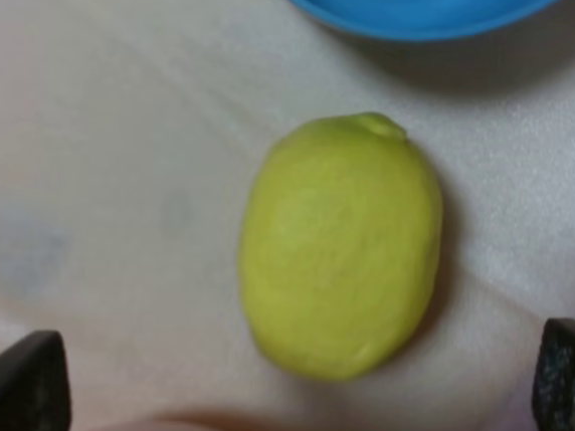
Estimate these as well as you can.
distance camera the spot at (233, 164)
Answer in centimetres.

21.0 cm

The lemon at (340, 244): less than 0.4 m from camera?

Yep

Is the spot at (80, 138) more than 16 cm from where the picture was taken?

Yep

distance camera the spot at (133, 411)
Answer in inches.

4.4 in

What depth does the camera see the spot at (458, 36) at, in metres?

0.146 m

